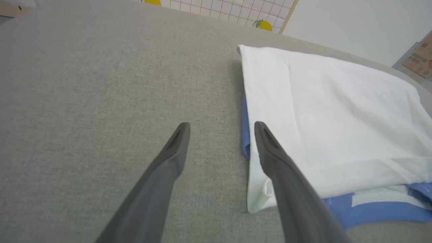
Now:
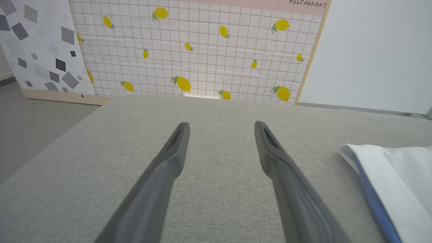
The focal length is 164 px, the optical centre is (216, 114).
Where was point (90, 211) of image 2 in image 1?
[34, 104]
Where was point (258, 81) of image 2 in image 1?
[240, 10]
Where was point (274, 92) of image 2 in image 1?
[257, 26]
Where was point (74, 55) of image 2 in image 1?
out of view
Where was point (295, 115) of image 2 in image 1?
[279, 39]
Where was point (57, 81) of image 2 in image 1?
out of view
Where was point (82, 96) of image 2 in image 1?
[20, 7]
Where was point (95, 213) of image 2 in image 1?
[40, 106]
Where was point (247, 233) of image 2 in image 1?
[224, 129]
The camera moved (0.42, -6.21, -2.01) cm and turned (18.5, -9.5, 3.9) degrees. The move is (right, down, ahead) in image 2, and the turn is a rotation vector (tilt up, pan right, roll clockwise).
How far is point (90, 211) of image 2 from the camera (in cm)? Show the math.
Match in image 1: (34, 104)
Lens distortion: too large to triangulate
Depth by eye ≈ 18.5 cm
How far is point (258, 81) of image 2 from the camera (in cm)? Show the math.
Match in image 1: (240, 10)
Lens distortion: small
Corrected for the turn = (240, 10) rotated by (-18.5, 9.5, -3.9) degrees = (259, 69)
Parallax in y = 69 − 81 = -12 px
Pixels from centre = 69 − 114 = -45 px
Depth = (focal length × move down − pixels from centre × move ahead) / parallax = (164 × (-6.21) − (-45) × (-2.01)) / (-12) = (-1018.44 − 90.45) / (-12) = -1108.89 / (-12) = 92.4 cm
